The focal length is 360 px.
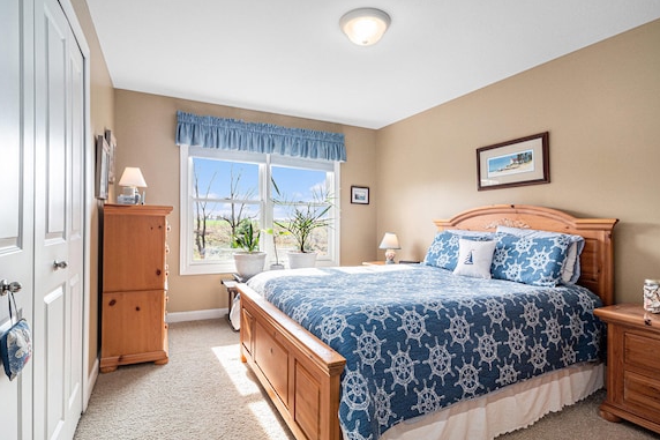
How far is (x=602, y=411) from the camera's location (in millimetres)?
2239

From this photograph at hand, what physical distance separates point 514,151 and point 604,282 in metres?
1.37

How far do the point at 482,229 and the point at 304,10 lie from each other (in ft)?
8.35

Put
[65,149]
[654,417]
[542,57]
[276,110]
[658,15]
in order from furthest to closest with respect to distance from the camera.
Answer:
[276,110]
[542,57]
[658,15]
[654,417]
[65,149]

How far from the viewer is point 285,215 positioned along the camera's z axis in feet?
15.6

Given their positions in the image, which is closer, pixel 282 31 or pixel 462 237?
pixel 282 31

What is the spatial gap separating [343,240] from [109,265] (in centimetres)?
304

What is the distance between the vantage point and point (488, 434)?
6.34 feet

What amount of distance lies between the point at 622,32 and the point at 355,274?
8.77 feet

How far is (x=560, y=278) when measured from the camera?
8.67ft

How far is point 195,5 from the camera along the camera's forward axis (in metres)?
2.37

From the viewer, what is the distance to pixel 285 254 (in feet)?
15.6

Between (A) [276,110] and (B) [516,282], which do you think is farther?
(A) [276,110]

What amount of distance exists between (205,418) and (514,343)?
6.06ft

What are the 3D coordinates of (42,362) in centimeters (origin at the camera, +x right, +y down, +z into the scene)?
(-113, 56, 136)

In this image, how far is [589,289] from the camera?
2.78 meters

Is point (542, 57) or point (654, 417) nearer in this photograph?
point (654, 417)

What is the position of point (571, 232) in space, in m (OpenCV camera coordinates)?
(1.94, 0.10, 2.92)

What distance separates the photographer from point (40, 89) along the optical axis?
4.28ft

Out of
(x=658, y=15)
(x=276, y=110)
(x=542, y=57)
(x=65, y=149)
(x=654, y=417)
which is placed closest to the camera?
(x=65, y=149)

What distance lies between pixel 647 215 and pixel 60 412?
3.73 meters

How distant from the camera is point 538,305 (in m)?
2.22

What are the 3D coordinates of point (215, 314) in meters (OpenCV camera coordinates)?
(-1.40, 1.15, 4.29)
